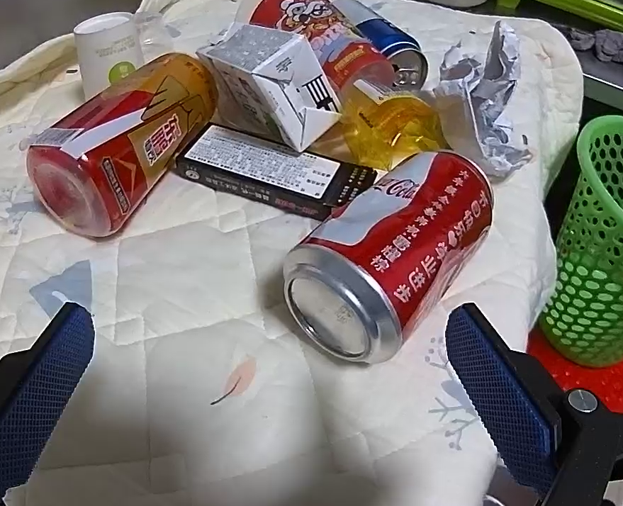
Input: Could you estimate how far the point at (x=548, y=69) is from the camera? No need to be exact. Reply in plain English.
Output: The distance from the camera to the point at (x=548, y=69) is 46cm.
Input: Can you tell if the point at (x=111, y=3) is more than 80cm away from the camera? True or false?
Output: false
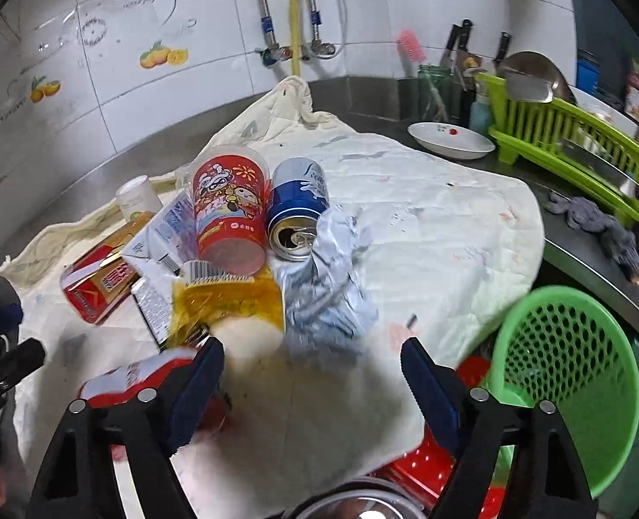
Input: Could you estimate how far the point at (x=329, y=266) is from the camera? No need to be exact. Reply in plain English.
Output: The distance from the camera to the point at (x=329, y=266) is 14cm.
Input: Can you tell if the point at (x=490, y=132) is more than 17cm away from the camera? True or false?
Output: true
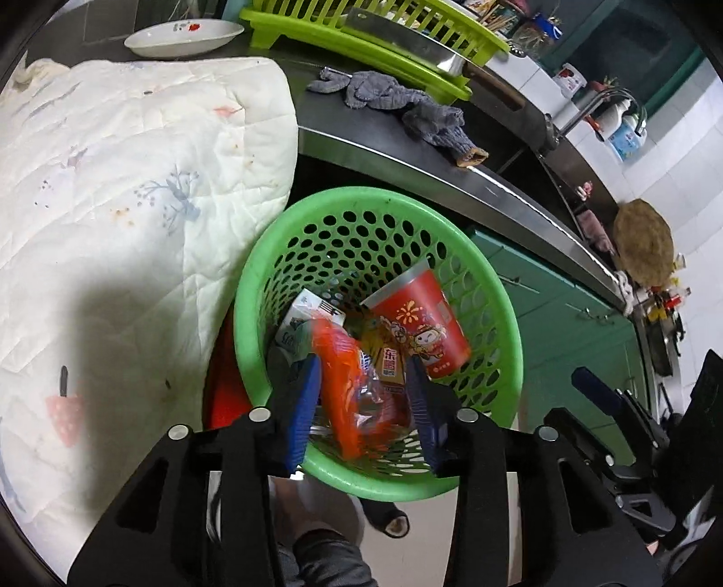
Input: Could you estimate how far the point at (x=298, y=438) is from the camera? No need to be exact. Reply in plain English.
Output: The distance from the camera to the point at (x=298, y=438) is 8cm.
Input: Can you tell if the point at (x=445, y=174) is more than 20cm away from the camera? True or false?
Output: true
